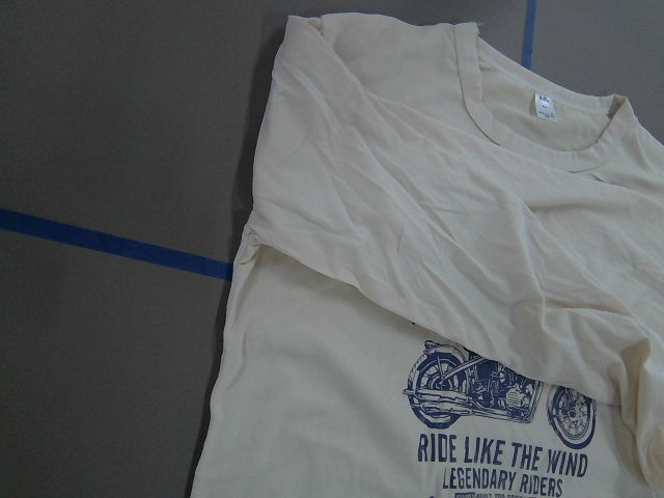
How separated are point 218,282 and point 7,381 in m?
0.11

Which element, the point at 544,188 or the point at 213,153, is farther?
the point at 544,188

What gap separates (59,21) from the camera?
0.26 meters

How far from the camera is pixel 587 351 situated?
36.4 cm

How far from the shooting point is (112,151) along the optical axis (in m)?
0.26

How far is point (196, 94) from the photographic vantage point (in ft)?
0.94

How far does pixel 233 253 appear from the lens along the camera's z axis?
0.929ft

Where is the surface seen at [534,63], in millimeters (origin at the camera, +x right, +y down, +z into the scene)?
(170, -158, 405)

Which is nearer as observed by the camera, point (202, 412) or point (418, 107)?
point (202, 412)

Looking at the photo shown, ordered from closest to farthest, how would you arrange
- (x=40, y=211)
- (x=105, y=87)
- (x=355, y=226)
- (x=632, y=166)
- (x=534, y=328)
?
(x=40, y=211), (x=105, y=87), (x=355, y=226), (x=534, y=328), (x=632, y=166)

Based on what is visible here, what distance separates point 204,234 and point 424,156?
6.56 inches

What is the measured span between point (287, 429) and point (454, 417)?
0.12 metres

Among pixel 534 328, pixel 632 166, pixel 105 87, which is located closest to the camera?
pixel 105 87

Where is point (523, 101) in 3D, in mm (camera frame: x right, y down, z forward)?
(155, -123, 393)

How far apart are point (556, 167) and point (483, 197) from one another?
8.7 cm

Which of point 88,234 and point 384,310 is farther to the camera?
point 384,310

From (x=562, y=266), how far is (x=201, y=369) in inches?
10.87

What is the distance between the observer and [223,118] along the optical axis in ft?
0.96

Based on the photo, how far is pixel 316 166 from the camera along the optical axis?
1.019ft

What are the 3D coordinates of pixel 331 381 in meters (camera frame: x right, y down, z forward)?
(-0.001, 0.078, 0.292)

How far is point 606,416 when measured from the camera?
382mm

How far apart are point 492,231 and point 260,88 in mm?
191

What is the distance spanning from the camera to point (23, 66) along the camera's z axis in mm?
252
